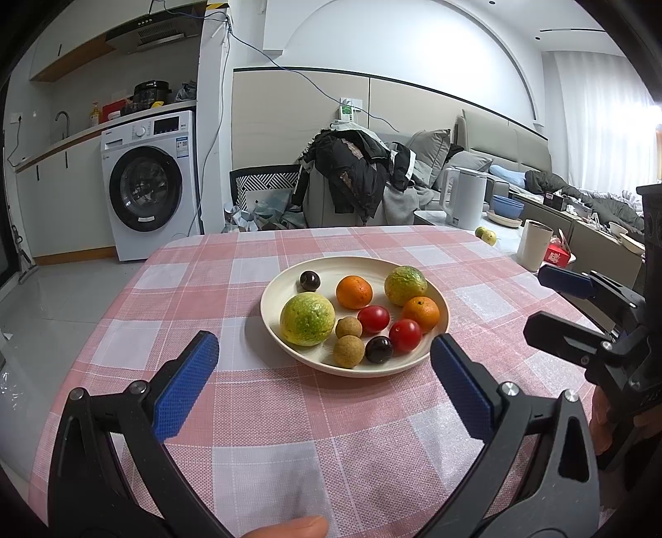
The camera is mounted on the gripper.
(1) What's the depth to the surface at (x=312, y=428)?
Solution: roughly 15.3 centimeters
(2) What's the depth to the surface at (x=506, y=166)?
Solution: roughly 192.2 centimeters
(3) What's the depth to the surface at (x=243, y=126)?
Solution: roughly 158.3 centimeters
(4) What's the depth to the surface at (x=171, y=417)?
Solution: roughly 6.0 centimeters
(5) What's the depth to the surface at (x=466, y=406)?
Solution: roughly 7.1 centimeters
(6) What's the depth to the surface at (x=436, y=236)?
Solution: roughly 50.7 centimeters
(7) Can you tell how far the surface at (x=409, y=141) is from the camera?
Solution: roughly 161.4 centimeters
